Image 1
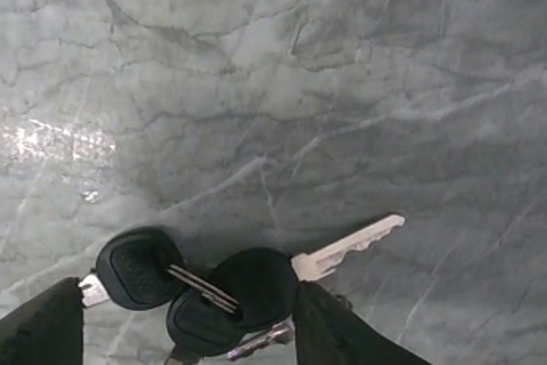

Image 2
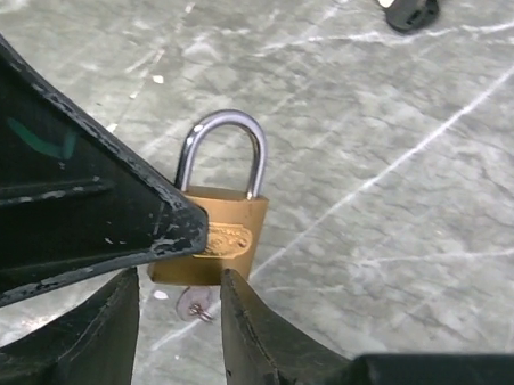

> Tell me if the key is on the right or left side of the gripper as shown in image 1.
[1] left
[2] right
[1]
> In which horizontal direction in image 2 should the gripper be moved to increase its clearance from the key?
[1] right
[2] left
[2]
